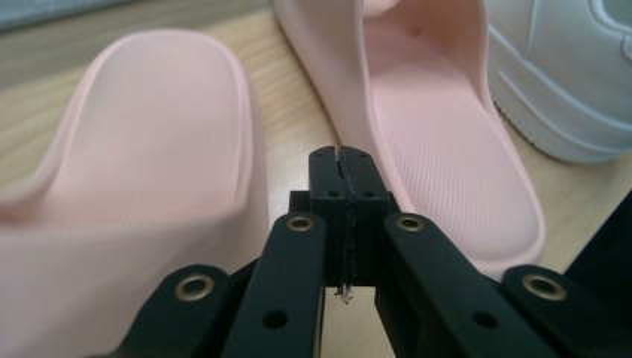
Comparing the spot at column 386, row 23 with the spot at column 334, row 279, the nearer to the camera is the spot at column 334, row 279.
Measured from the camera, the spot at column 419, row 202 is 145 millimeters away.
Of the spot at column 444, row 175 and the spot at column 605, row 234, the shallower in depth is the spot at column 444, row 175.
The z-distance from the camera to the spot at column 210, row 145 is 149 millimeters.
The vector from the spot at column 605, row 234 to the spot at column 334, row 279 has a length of 201 millimeters.
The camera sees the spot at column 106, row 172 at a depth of 138 millimeters.
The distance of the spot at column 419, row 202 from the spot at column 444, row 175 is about 21 millimeters.
